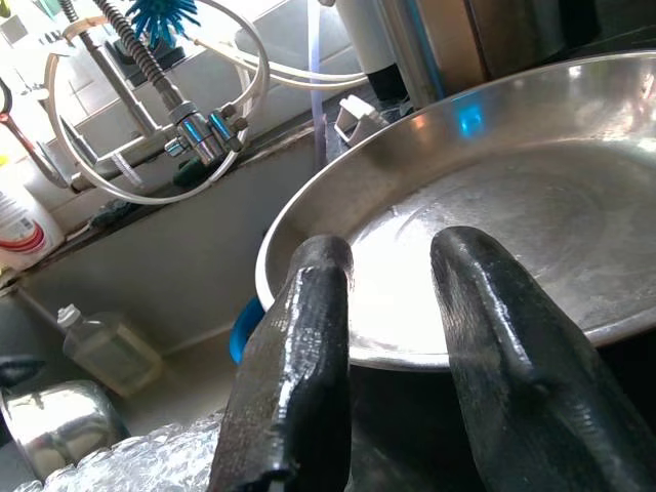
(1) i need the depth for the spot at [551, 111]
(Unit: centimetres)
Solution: 20.7 cm
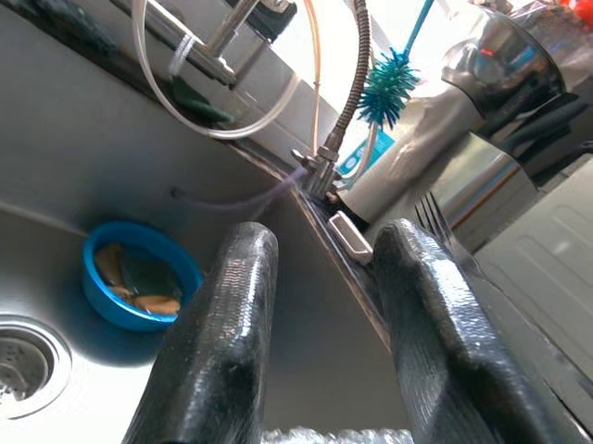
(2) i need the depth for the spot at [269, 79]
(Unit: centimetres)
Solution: 51.3 cm
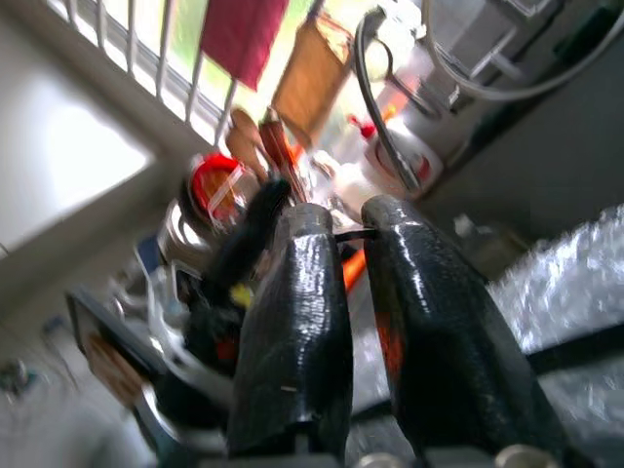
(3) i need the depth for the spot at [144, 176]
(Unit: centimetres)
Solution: 105.6 cm
